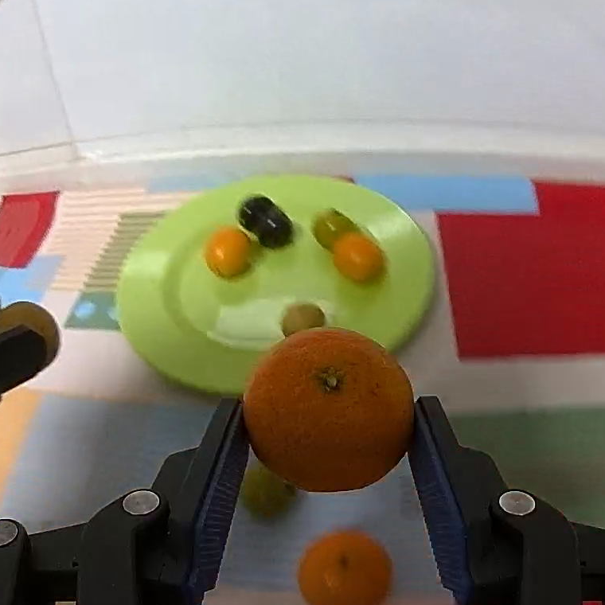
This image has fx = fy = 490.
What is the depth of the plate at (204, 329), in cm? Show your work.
Real span ~ 22.0 cm
Edges: (118, 322), (425, 234)
Apparent span = sqrt((425 - 118)**2 + (322 - 234)**2) = 319 px
Depth = focal length * real span / apparent span = 490 * 22.0 / 319 = 33.8 cm
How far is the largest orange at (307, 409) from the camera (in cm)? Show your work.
Real span ~ 3.8 cm
Edges: (243, 409), (412, 409)
Apparent span = 412 - 243 = 169 px
Depth = focal length * real span / apparent span = 490 * 3.8 / 169 = 11.0 cm
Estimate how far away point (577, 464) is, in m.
0.23
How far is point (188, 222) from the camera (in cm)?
37.8
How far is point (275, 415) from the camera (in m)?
0.10
